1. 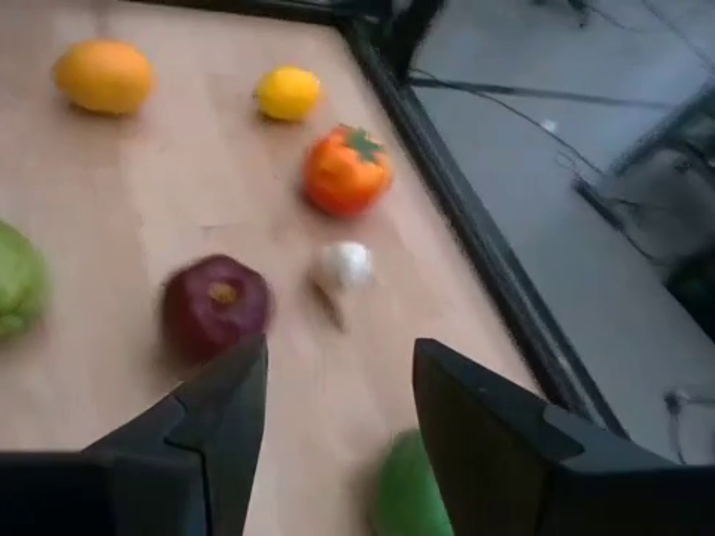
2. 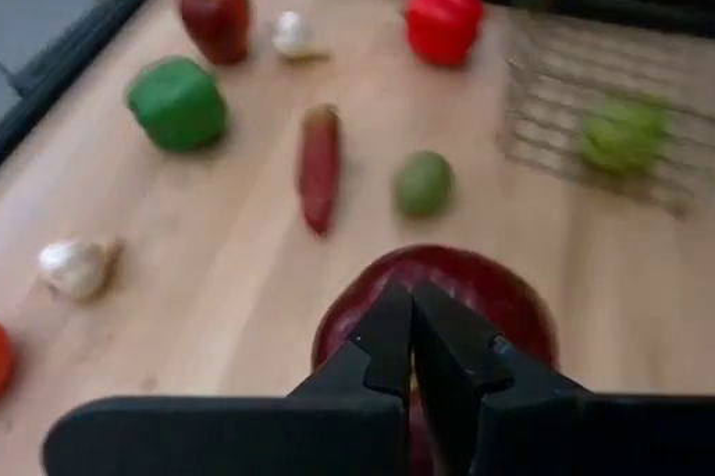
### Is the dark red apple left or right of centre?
Right

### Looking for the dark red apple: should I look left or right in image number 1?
Left

